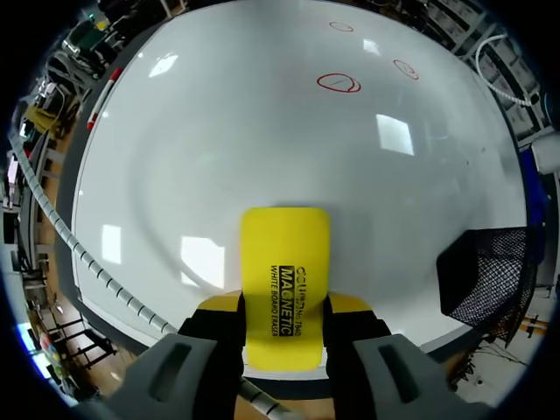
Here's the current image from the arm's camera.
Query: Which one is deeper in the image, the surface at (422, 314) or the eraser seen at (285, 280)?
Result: The surface at (422, 314)
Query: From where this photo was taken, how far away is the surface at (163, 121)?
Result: Approx. 5.4 in
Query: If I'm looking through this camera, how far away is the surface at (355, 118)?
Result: Approx. 5.3 in
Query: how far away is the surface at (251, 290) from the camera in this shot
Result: Approx. 3.7 in
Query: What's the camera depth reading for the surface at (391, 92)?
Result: Approx. 5.5 in
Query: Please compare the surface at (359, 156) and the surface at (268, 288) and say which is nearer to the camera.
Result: The surface at (268, 288)
